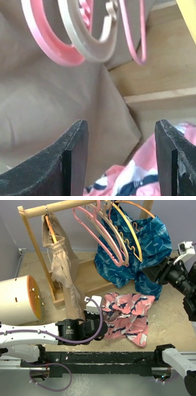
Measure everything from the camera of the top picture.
(1) Tell me how much more distant the spot at pixel 141,99 is than the spot at pixel 19,10. Roughly is fine.
Solution: Roughly 13 cm.
(2) Compute the depth of the spot at pixel 30,76 in camera coordinates. Roughly is fine.
Solution: Maybe 51 cm.
(3) From the spot at pixel 19,10, how far is the spot at pixel 141,99? Roughly is fine.
Solution: Approximately 28 cm.
(4) Of the two, the spot at pixel 59,103 and the spot at pixel 10,3, which is closest to the camera?
Solution: That's the spot at pixel 10,3.
(5) Guess how far the spot at pixel 0,91 is from the lens. Roughly is fine.
Solution: 45 cm or so.
(6) Give me the depth of the spot at pixel 36,130. Roughly is fine.
Solution: Around 46 cm.
(7) Kindly provide the distance between the spot at pixel 36,130 and the spot at pixel 30,76. Roughly is fine.
Solution: About 10 cm, straight-line.
